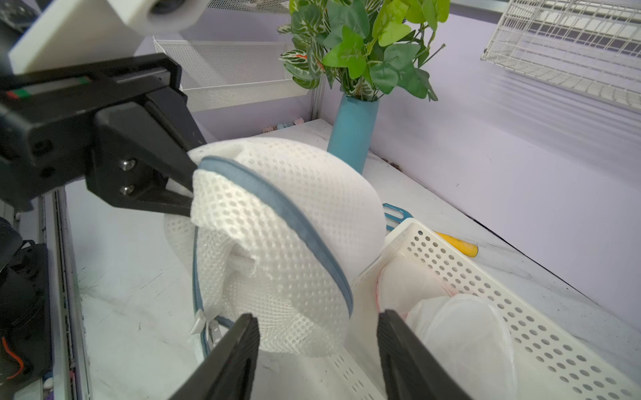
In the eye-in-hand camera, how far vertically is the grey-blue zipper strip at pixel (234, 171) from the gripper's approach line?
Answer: Up by 0.053 m
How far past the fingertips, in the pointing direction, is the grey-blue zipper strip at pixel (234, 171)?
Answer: Roughly 0.029 m
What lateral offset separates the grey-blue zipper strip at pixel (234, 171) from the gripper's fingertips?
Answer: Left by 0.037 m
